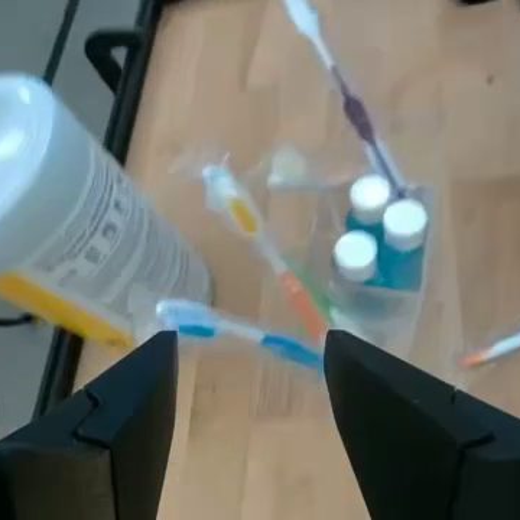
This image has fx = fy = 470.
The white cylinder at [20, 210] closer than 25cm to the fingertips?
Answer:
yes
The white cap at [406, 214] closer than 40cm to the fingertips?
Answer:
yes
